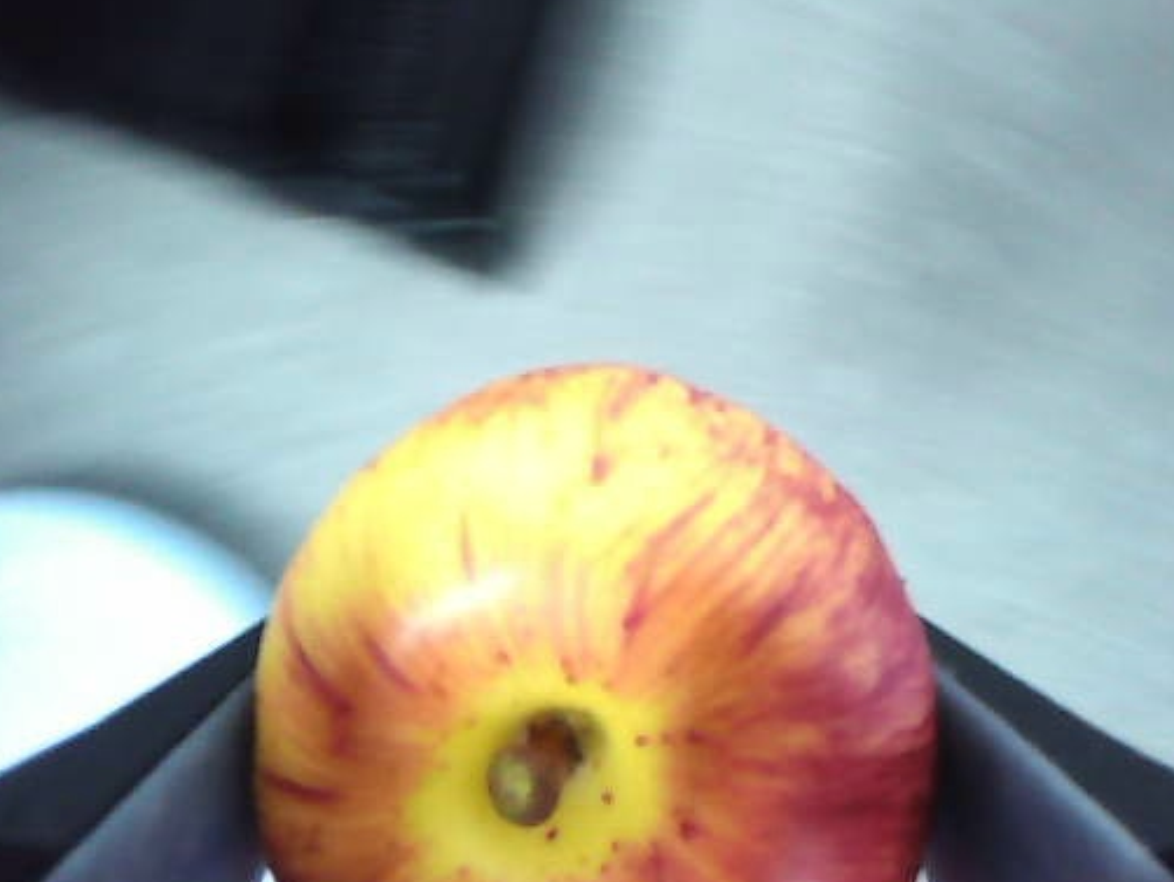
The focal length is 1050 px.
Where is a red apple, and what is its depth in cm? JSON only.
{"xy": [595, 651], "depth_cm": 8.8}
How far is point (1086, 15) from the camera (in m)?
0.316
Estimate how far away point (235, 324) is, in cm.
33.6
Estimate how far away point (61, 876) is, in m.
0.076
